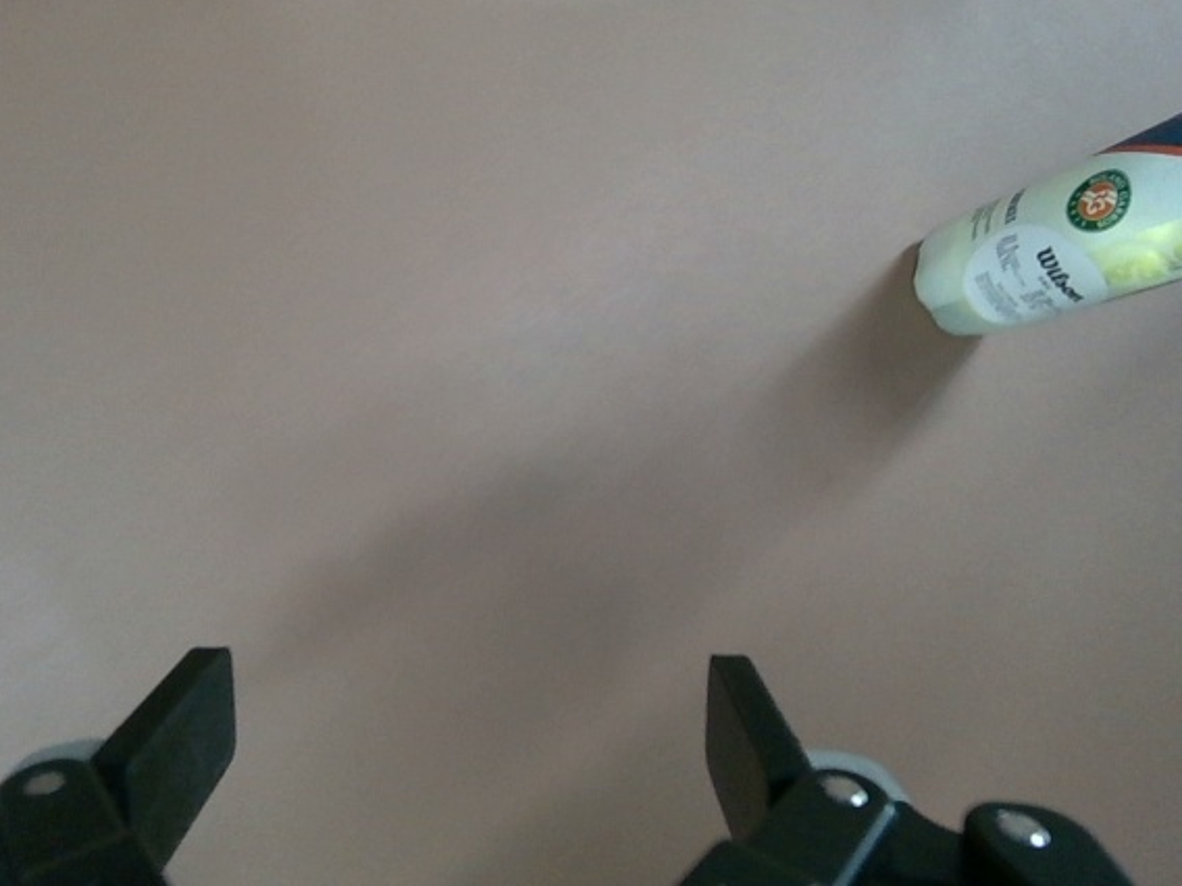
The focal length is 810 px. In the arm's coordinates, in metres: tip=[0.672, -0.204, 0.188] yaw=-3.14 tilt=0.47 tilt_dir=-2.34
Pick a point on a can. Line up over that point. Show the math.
Can: pixel (1049, 258)
Spot straight below the gripper: (352, 647)
Offset right in the image ≈ 0.331 m
Offset up in the image ≈ 0.180 m
Image right, in the arm's axes = (cos(yaw), sin(yaw)) = (cos(-3.14), sin(-3.14)) = (-1.000, -0.002)
Image up, in the arm's axes = (-sin(yaw), cos(yaw)) = (0.002, -1.000)
Move = offset right × image right + offset up × image up = 0.331 × (-1.000, -0.002) + 0.180 × (0.002, -1.000) = (-0.331, -0.181) m
Target = tip + move = (0.672, -0.204) + (-0.331, -0.181) = (0.341, -0.385) m
Distance to move = √((-0.331)² + (-0.181)²) = 0.377 m
Lined up before moving (within 0.02 m)? 0.377 ≥ 0.02, so no
